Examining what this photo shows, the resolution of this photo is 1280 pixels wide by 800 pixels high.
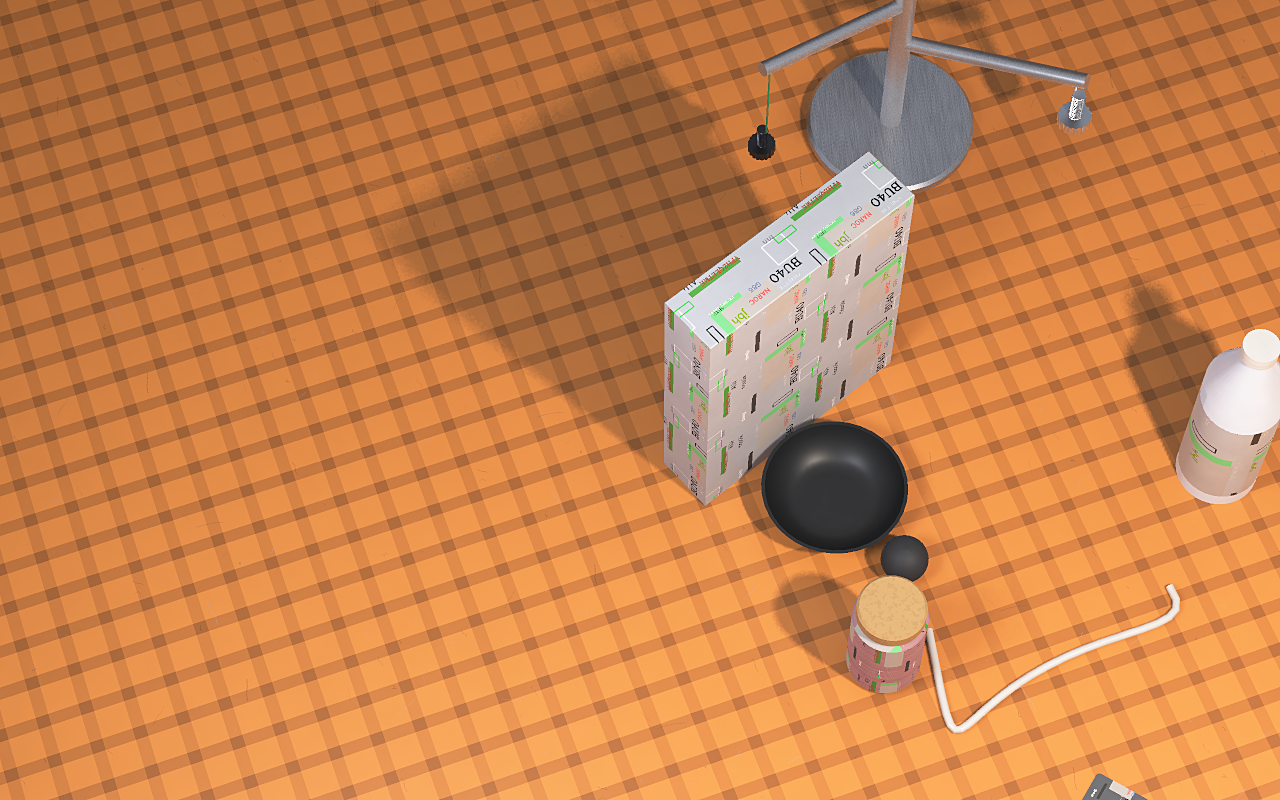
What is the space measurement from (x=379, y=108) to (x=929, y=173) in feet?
1.642

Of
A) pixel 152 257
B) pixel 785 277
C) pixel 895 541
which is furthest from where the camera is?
pixel 152 257

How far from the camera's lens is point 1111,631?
247.0 cm

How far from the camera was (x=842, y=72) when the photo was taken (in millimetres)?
2709

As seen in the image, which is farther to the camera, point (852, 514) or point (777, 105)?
point (777, 105)

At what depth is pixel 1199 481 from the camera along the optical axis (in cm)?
250.1

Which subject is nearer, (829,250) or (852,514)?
(829,250)

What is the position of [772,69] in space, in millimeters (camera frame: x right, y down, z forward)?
(109, -273, 2465)

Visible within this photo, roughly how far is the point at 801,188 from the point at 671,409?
0.324 metres

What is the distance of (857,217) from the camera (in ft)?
7.645

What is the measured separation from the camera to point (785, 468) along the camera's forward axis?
2526 mm

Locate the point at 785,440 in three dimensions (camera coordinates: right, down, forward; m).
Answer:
(0.123, 0.034, 2.520)

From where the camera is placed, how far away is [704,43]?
2.742 m

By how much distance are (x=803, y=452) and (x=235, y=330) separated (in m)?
0.508

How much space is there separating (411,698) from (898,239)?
54.5 cm

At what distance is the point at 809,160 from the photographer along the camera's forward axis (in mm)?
2683

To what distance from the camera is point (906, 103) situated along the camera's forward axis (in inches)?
106.05

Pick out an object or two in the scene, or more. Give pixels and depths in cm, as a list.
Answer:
- jar (887, 634): 234.9 cm
